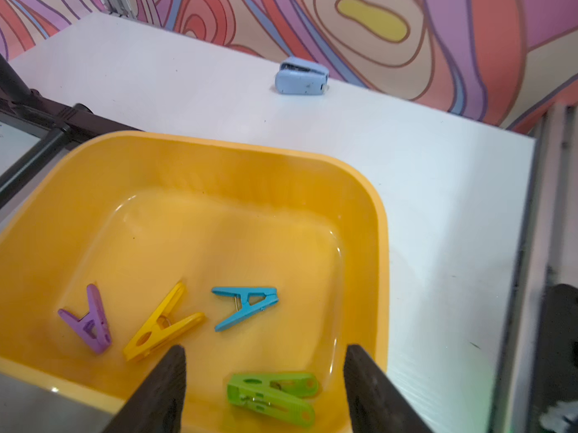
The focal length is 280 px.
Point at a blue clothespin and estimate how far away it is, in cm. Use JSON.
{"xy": [241, 293], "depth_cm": 20.4}
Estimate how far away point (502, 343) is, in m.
0.186
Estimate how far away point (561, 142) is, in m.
0.269
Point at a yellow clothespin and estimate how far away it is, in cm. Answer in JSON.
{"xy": [158, 331], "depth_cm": 19.2}
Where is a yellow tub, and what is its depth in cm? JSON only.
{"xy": [150, 211], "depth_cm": 26.0}
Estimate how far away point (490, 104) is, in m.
0.331
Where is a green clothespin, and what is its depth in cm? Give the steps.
Pixel: (266, 393)
Edge pixels: (227, 386), (300, 398)
Size in the image = sqrt((300 - 227)^2 + (398 - 386)^2) = 74 px
Real size: about 4.4 cm
Distance = focal length * real size / size in the image = 280 * 4.4 / 74 = 16.6 cm
